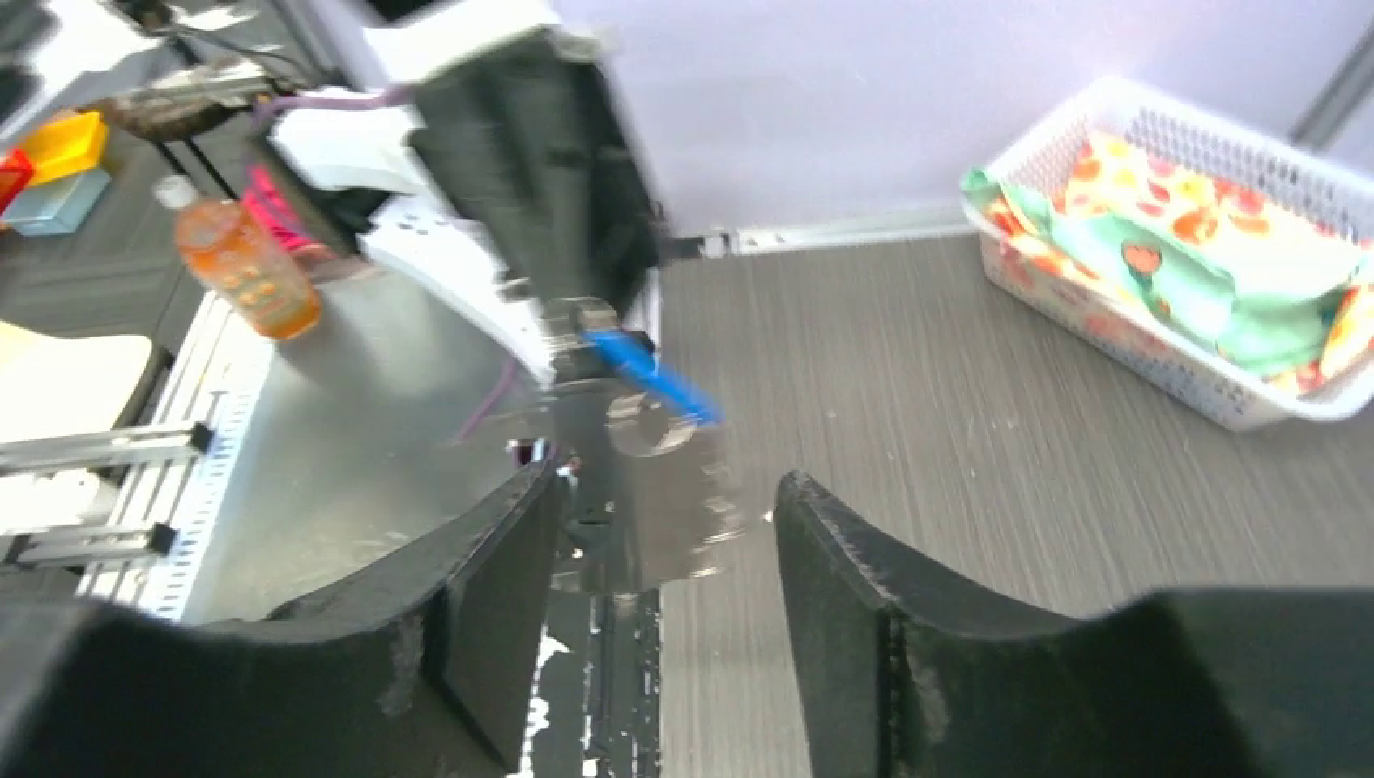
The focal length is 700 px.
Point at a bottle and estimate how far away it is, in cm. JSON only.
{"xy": [235, 258], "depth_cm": 72.2}
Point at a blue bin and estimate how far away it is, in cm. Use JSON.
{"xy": [49, 209], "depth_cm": 227.8}
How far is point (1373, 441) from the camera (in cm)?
59.8
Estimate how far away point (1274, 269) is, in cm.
54.6
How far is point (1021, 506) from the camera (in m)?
0.612
